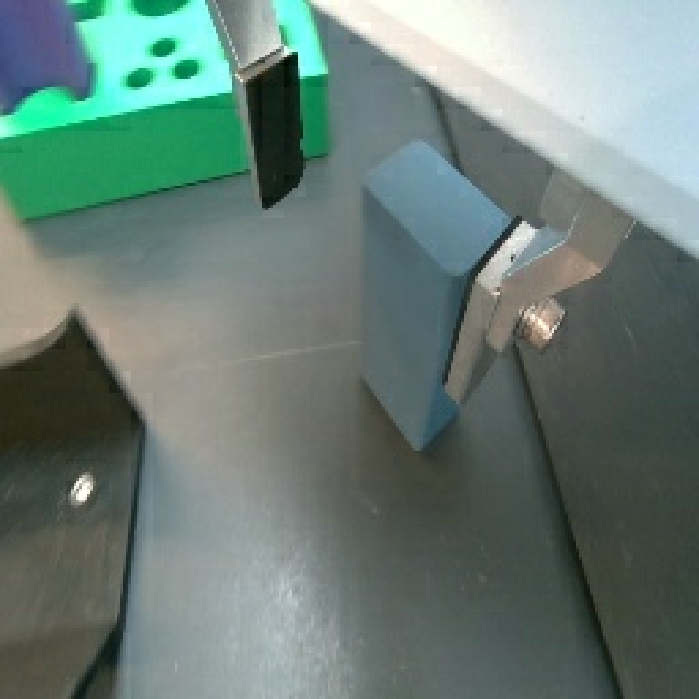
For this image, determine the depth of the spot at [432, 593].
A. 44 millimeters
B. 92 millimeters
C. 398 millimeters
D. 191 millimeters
D.
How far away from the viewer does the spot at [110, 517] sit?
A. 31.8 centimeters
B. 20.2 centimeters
B.
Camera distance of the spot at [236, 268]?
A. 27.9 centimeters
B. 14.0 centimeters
A.
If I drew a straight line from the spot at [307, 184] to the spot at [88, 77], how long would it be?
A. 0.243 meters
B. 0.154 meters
B.
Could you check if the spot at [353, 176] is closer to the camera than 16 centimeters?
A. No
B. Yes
A.
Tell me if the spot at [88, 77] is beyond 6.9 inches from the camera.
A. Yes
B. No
A.
